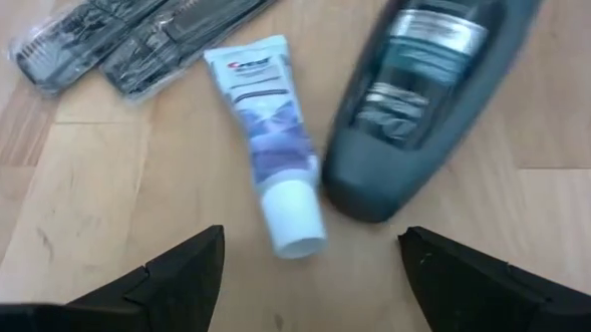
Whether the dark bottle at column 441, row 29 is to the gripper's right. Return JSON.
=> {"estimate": true}
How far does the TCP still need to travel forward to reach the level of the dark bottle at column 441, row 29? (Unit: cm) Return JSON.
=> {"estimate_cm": 0.7}
